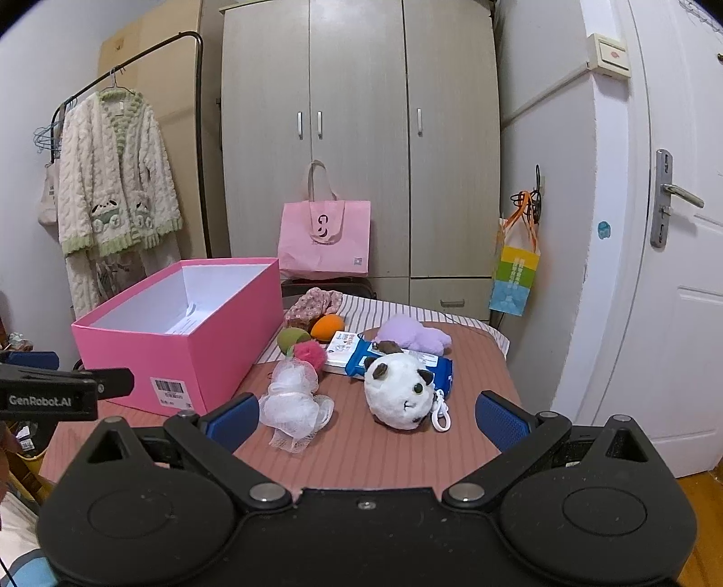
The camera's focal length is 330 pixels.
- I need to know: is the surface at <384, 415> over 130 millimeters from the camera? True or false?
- True
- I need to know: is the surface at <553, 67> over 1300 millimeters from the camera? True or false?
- False
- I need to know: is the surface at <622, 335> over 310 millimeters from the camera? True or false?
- True
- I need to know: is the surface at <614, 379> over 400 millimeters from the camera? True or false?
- True
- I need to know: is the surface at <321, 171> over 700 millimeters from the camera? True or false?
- True
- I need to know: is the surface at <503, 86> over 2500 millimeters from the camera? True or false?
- False
